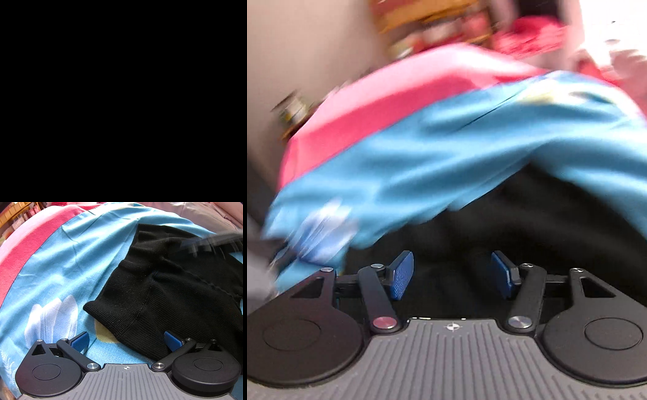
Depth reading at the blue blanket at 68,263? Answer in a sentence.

I'd estimate 20.3cm.

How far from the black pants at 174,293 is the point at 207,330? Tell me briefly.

About 7.9cm.

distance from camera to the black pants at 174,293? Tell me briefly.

16.4cm from the camera.

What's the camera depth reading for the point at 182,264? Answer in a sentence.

It's about 18.8cm away.

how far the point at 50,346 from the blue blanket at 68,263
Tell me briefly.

Close to 18.0cm.

